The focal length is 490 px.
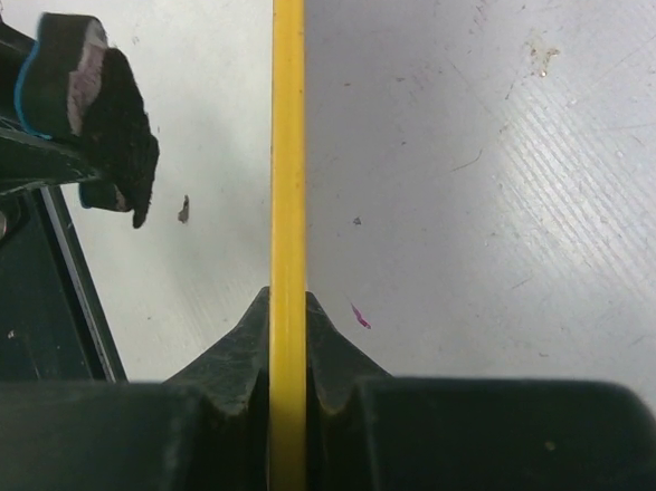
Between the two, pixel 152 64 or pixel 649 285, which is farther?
pixel 152 64

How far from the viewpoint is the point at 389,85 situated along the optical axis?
11.31 inches

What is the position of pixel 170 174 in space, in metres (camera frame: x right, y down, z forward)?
(-0.120, -0.054, 0.360)

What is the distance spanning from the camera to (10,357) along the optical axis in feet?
1.408

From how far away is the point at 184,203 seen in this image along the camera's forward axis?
0.352 m

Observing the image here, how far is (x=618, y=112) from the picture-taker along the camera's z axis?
0.235 m

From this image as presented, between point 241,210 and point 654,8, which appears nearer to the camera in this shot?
point 654,8

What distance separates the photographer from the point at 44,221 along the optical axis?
424 millimetres

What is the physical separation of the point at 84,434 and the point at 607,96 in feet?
0.881

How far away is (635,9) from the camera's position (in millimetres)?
235

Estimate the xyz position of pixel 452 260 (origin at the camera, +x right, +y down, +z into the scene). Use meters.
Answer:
(0.066, 0.008, 0.264)

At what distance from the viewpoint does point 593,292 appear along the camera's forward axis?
234 millimetres

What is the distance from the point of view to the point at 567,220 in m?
0.241

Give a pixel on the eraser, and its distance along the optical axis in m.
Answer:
(88, 97), 0.130 m

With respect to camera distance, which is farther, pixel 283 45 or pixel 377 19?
pixel 377 19

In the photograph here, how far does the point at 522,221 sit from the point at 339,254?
4.03 inches

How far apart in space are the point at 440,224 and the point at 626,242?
85 millimetres

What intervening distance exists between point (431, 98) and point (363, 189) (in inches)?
2.49
